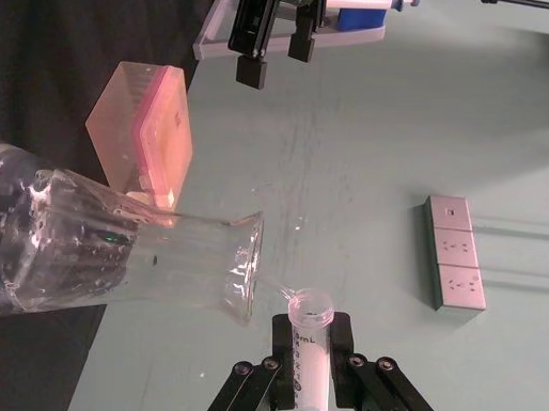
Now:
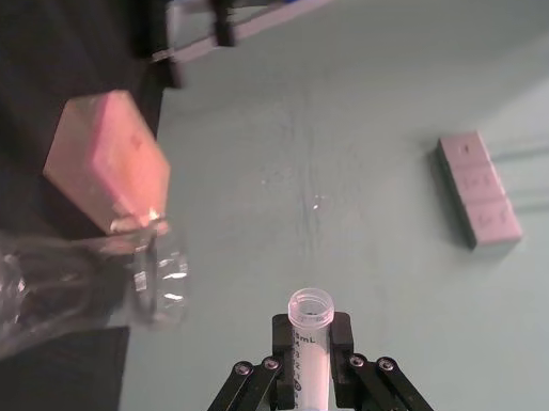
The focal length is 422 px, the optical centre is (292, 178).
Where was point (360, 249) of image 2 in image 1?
[331, 281]
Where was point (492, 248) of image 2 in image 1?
[456, 313]
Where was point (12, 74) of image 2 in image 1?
[88, 21]
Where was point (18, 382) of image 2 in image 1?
[7, 331]
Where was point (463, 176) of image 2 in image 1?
[443, 238]
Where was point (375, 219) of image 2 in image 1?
[352, 256]
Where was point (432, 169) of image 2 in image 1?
[415, 223]
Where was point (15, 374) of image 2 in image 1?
[7, 322]
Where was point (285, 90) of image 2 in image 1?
[296, 108]
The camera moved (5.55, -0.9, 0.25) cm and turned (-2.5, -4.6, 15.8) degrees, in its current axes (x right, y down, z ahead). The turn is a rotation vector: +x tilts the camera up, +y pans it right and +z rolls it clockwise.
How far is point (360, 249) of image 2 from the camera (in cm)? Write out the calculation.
In image 1: (331, 281)
Lens distortion: small
Without the rotation = (331, 281) rotated by (2.5, 4.6, -15.8) degrees = (389, 244)
Parallax in x = 389 - 360 = 29 px
Pixels from centre = 389 - 292 = 97 px
Depth = (focal length * move right - pixels from centre * move ahead) / parallax = (422 * 5.55 - 97 * 0.25) / 29 = (2342.1 - 24.25) / 29 = 2317.85 / 29 = 79.9 cm
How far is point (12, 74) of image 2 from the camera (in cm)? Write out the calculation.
In image 1: (88, 21)
Lens distortion: small
Without the rotation = (88, 21) rotated by (2.5, 4.6, -15.8) degrees = (89, 62)
Parallax in x = 89 - 12 = 77 px
Pixels from centre = 89 - 292 = -203 px
Depth = (focal length * move right - pixels from centre * move ahead) / parallax = (422 * 5.55 - (-203) * 0.25) / 77 = (2342.1 - (-50.75)) / 77 = 2392.85 / 77 = 31.1 cm
